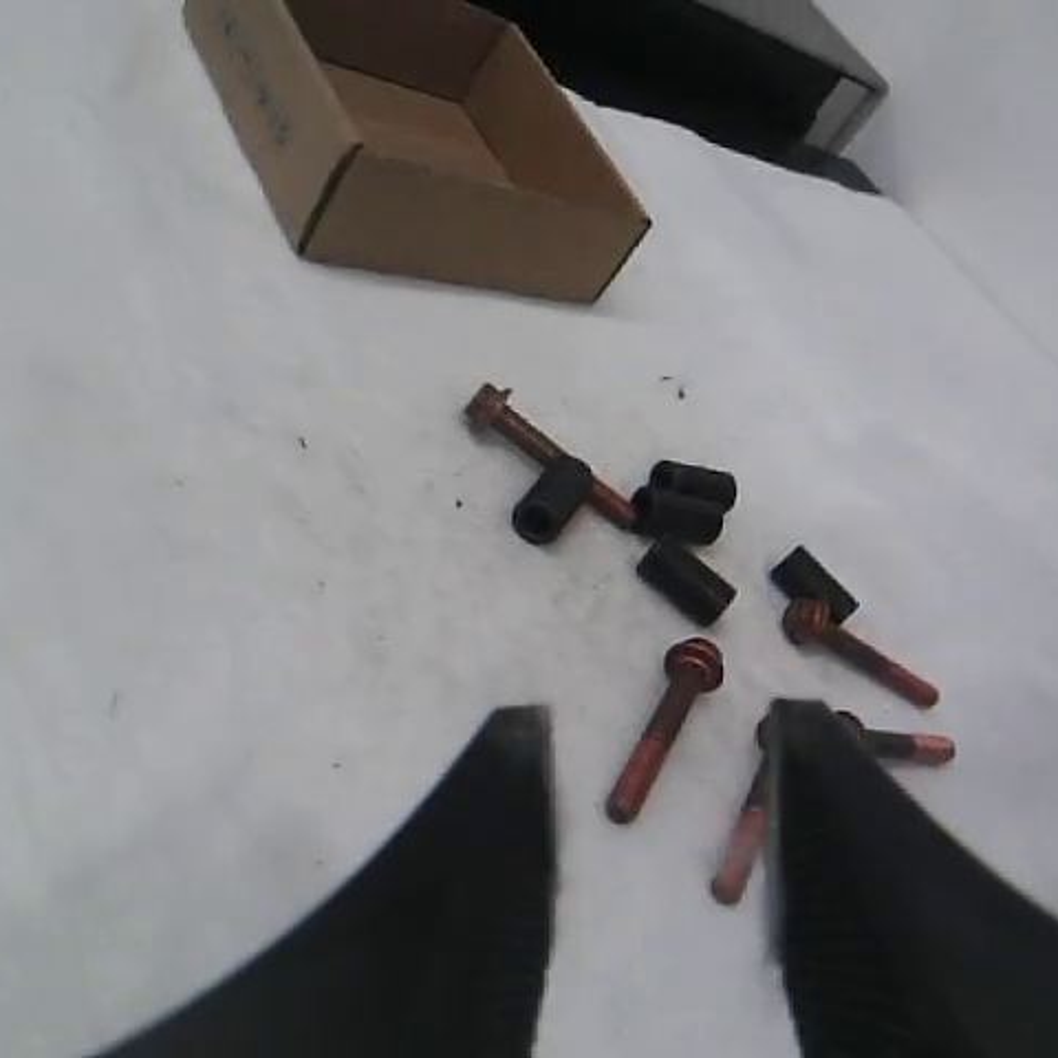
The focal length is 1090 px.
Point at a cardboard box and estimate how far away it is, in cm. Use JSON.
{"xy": [408, 133], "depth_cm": 49.9}
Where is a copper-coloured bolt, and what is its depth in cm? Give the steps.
Pixel: (805, 618)
Edge pixels: (785, 611), (933, 686)
Size in pixels = √((933 - 785)² + (686 - 611)²) = 166 px
Real size ≈ 6.2 cm
Depth = focal length · real size / size in pixels = 1090 · 6.2 / 166 = 40.7 cm
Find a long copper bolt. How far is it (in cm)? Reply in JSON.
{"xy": [693, 662], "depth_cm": 33.1}
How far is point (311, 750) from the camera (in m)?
0.26
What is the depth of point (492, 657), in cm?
30.7
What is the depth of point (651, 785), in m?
0.30
